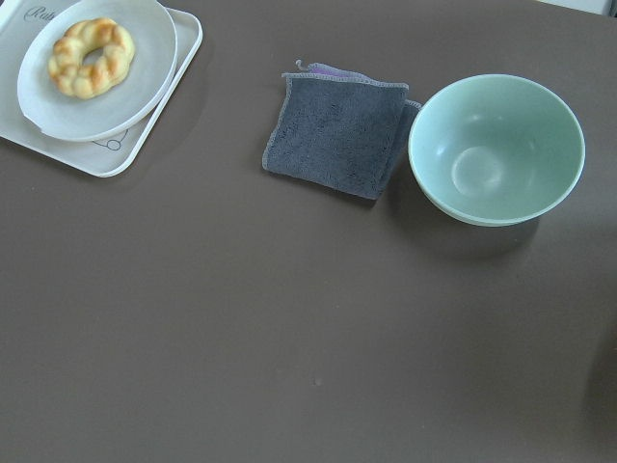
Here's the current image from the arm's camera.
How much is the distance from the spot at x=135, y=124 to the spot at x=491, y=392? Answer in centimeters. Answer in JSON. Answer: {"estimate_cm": 44}
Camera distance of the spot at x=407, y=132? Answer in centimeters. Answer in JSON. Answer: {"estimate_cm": 43}
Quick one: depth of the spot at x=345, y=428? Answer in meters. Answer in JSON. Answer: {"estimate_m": 0.36}
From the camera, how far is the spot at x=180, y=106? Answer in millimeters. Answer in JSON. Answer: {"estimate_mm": 498}
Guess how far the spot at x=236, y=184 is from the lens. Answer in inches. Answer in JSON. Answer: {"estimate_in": 18}
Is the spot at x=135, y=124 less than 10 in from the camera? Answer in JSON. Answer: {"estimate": false}
